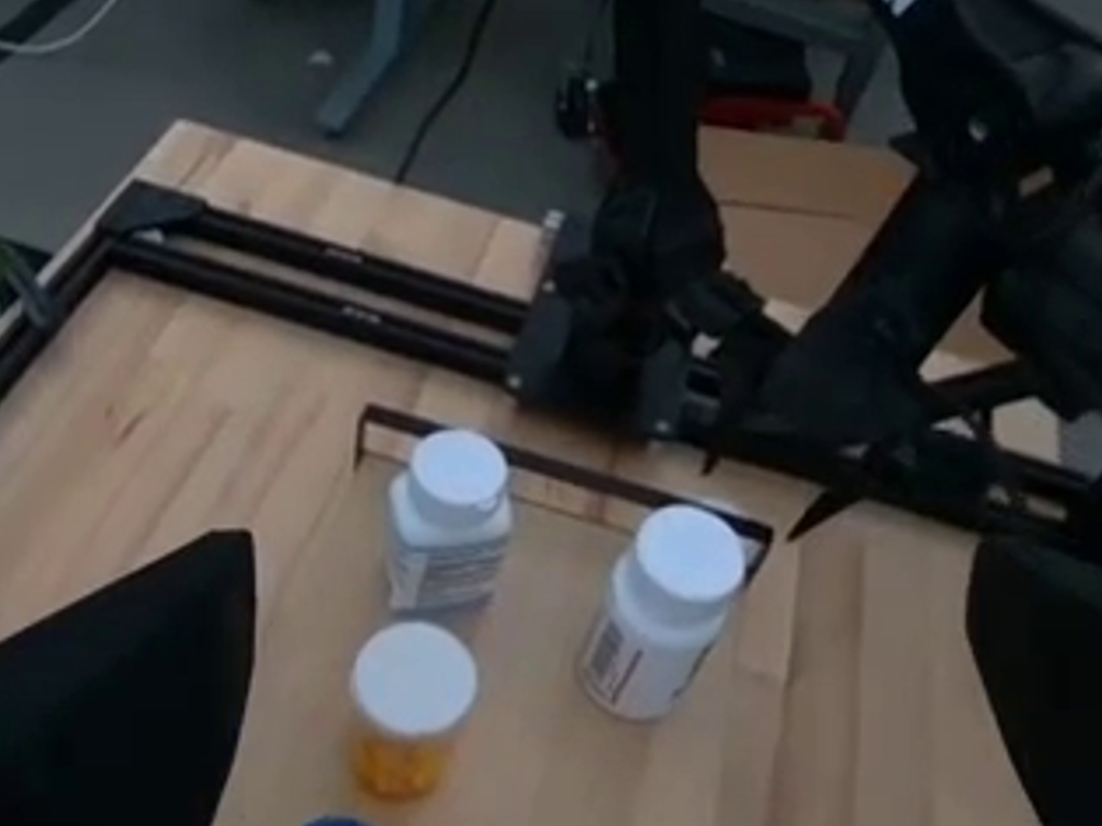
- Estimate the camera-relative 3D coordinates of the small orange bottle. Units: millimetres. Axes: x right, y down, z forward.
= (-44, 98, 414)
